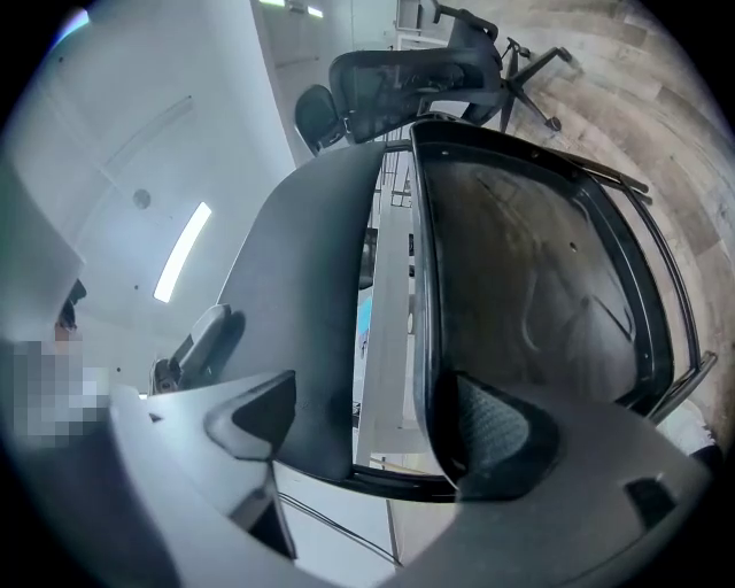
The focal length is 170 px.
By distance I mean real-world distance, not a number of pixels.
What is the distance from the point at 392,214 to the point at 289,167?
3.018 metres

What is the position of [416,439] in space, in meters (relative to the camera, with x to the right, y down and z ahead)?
(0.087, 0.276, 0.253)

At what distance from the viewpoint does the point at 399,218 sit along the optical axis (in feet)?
1.280

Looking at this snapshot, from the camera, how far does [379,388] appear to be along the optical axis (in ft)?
0.849

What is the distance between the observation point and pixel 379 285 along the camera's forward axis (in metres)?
0.304

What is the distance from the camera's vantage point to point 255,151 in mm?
2001

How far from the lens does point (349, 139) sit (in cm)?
66.0

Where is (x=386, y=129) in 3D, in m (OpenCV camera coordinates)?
(0.083, -0.775, 0.655)

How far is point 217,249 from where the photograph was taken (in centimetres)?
264.7

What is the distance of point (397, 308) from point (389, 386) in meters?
0.138

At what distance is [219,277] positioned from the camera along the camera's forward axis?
2833 millimetres

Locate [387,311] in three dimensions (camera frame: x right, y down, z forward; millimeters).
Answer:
(32, 39, 295)

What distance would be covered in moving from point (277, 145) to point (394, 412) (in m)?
3.238

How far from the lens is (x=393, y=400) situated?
0.872ft

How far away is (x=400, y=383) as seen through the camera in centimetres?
28.2

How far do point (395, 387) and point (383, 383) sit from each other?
30 mm
